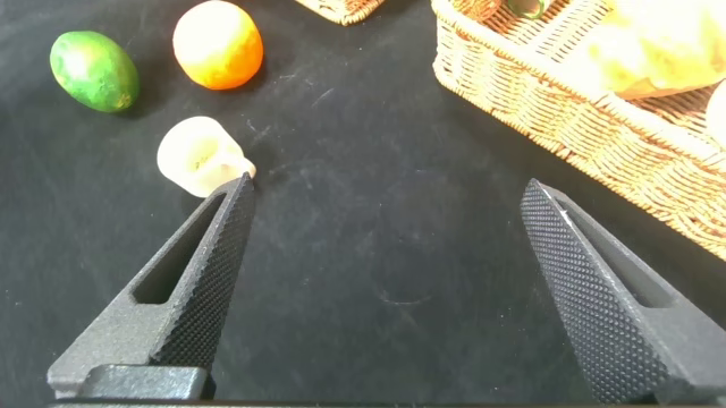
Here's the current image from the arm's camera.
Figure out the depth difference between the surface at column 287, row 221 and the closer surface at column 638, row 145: approximately 8.2 centimetres
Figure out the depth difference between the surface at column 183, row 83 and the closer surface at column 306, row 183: approximately 6.9 centimetres
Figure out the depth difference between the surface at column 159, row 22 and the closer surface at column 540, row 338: approximately 18.1 centimetres
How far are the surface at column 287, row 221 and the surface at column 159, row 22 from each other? approximately 29.6 centimetres
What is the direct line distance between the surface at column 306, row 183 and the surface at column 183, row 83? approximately 18.0 centimetres
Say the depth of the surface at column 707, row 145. approximately 17.4 centimetres
